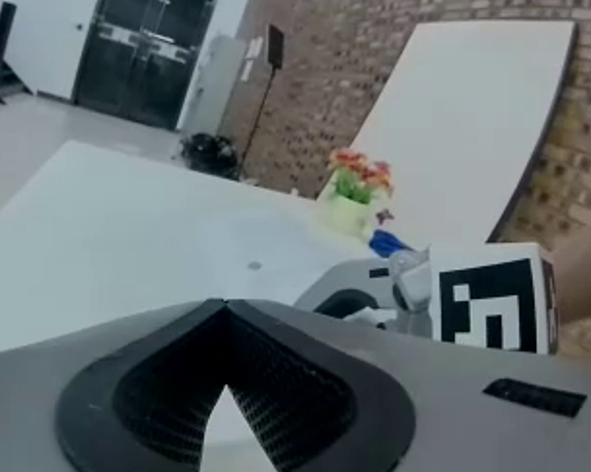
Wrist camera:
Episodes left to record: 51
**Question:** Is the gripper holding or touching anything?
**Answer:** A pale, pointed piece shows between the dark ribbed jaws, but it isn't clear whether it is a held object or part of the gripper.

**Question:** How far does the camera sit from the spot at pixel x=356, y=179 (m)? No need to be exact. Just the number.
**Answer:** 0.7

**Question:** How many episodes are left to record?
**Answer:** There are 51 episodes left to record.

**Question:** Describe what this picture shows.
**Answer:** A tilted wide-angle view past a dark ribbed gripper shows a white tabletop with a small potted plant, a black-and-white square marker, a brick wall and dark double doors in the background.

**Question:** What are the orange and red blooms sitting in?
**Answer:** They are in a pale yellow-green pot.

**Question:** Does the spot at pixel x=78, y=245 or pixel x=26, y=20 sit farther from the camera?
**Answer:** pixel x=26, y=20

